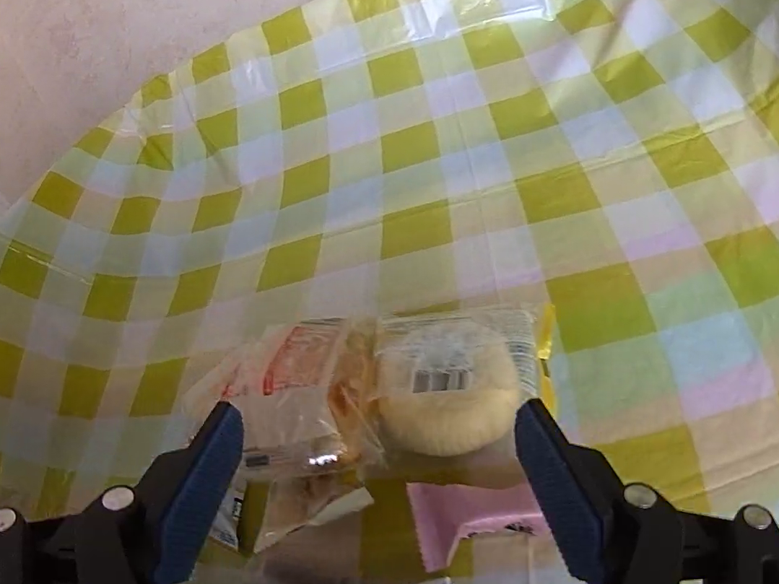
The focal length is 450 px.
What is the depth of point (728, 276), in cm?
20.8
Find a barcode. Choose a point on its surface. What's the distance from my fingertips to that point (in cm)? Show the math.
Where the fingertips would meet: pixel (383, 418), depth ≈ 12.9 cm
Barcode: pixel (427, 381), depth ≈ 19.7 cm
Forward = object depth - fingertip depth = 19.7 - 12.9 = 6.8 cm
Right of the fingertips ≈ 2.0 cm
Down from the fingertips ≈ 0.2 cm
Straight-line distance = √(forward² + right² + down²) = √(6.8² + 2.0² + 0.2²) = 7.1 cm
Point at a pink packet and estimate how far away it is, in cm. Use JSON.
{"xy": [447, 512], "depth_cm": 16.0}
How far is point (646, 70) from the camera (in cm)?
31.7
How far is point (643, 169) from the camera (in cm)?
28.4
